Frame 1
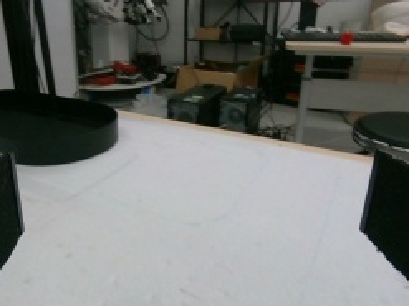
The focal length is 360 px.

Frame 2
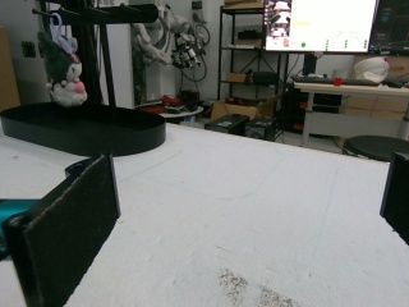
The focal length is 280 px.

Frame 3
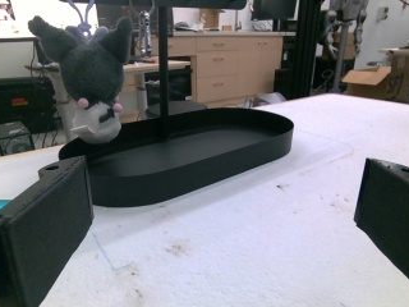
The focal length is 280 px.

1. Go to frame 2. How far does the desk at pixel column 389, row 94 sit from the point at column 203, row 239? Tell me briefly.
Straight line: 1.35m.
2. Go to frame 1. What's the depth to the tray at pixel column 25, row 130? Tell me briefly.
Roughly 0.47m.
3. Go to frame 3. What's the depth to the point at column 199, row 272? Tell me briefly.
I'd say 0.17m.
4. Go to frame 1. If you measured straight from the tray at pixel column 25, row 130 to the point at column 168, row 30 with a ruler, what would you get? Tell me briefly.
About 3.06m apart.
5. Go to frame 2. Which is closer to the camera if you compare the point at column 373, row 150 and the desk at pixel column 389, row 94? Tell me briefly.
The point at column 373, row 150 is in front.
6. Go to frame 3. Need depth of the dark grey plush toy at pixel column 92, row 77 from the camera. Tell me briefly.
0.27m, roughly.
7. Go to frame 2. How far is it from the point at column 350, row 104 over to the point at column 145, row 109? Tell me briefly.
It comes to 1.96m.
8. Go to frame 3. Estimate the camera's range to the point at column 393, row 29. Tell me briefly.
Its depth is about 3.83m.
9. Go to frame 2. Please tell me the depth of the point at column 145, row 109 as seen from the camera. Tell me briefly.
Depth: 2.90m.
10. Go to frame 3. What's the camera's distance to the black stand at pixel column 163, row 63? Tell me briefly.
Around 0.35m.
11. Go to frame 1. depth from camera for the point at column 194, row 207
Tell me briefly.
That's 0.31m.
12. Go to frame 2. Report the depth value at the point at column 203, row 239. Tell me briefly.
Estimated at 0.21m.
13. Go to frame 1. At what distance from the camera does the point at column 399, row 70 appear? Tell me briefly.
Estimated at 2.33m.
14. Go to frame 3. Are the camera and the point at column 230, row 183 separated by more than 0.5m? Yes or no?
no
